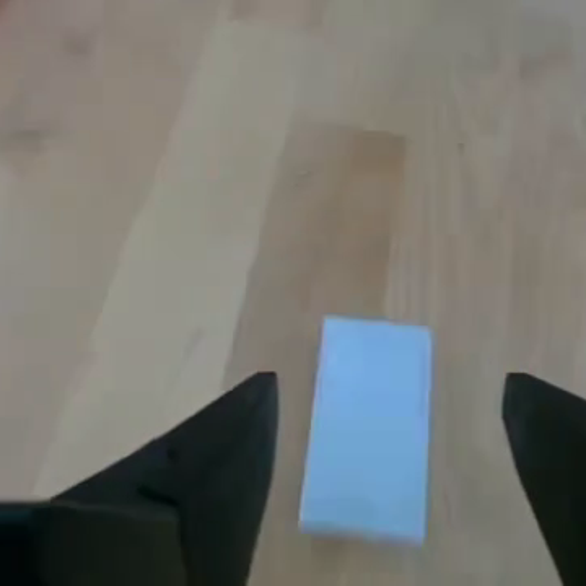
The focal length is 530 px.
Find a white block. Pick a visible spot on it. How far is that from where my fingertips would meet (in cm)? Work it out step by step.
Where the fingertips would meet: at (390, 391), depth: about 11.0 cm
White block: at (370, 427), depth: about 14.7 cm
Forward = object depth - fingertip depth = 14.7 - 11.0 = 3.7 cm
Right of the fingertips: about -0.2 cm
Down from the fingertips: about 1.7 cm
Total distance = sqrt(forward^2 + right^2 + down^2) = sqrt(3.7^2 + (-0.2)^2 + 1.7^2) = 4.1 cm
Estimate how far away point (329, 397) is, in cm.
15.0
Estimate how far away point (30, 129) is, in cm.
20.5
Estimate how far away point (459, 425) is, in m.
0.168
